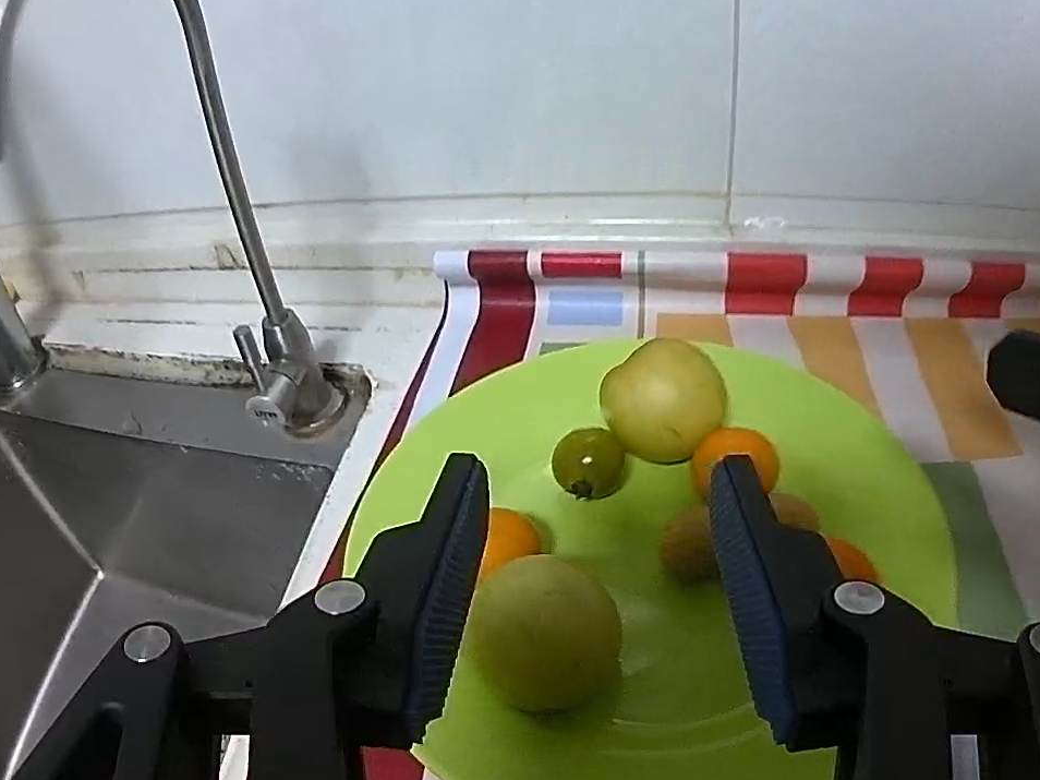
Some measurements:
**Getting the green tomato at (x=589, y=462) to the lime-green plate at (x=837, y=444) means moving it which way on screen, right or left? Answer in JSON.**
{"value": "right"}

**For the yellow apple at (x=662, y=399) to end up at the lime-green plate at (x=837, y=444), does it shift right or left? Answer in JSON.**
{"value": "right"}

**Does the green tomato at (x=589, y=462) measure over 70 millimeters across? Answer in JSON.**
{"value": false}

